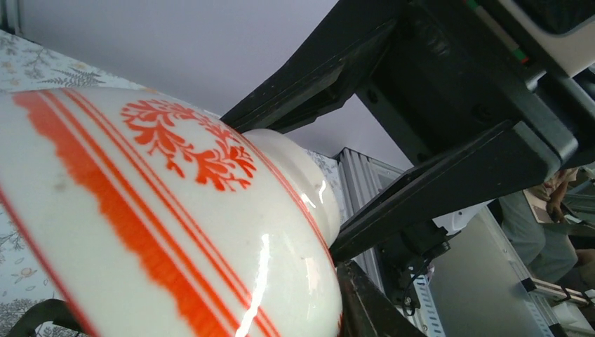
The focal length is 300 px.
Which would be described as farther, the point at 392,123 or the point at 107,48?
the point at 107,48

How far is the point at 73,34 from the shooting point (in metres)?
0.567

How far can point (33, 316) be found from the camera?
0.810ft

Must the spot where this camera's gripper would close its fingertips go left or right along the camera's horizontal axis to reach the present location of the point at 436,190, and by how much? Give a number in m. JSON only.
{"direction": "right", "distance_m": 0.042}

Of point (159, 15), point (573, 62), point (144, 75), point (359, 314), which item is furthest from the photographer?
point (144, 75)

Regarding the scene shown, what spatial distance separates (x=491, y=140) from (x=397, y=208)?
0.035 m

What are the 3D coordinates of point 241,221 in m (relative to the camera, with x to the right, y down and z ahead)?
(-0.011, 0.010, 0.059)

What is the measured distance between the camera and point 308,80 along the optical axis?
0.102 m

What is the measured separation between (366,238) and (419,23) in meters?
0.074

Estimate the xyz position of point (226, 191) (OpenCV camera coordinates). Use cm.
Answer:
(-1.5, 0.5, 6.2)

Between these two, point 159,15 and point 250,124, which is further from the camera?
point 159,15

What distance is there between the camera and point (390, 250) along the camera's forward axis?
1.878 feet

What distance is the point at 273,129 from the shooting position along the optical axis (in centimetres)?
12.5

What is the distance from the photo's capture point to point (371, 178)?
77.0 cm

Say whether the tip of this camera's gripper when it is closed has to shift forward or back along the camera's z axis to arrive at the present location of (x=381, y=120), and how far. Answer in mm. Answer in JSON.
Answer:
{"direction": "forward", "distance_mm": 54}

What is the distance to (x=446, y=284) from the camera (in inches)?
25.19

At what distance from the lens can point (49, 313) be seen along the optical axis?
0.255 meters

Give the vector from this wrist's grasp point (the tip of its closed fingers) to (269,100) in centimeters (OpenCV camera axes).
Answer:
(-1.2, -5.7, 0.9)

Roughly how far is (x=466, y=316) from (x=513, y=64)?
66.5cm

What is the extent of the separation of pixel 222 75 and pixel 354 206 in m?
0.401

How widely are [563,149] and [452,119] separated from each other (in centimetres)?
3.4

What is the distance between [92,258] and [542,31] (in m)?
0.120

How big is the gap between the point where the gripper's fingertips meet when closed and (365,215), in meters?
0.030

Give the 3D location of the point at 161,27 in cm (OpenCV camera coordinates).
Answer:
(-26.0, -26.6, 57.1)

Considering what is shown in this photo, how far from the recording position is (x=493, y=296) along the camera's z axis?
69.7 cm

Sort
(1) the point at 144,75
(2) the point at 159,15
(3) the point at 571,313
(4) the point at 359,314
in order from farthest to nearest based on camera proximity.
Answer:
(3) the point at 571,313 > (1) the point at 144,75 > (2) the point at 159,15 > (4) the point at 359,314

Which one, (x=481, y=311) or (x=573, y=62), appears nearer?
(x=573, y=62)
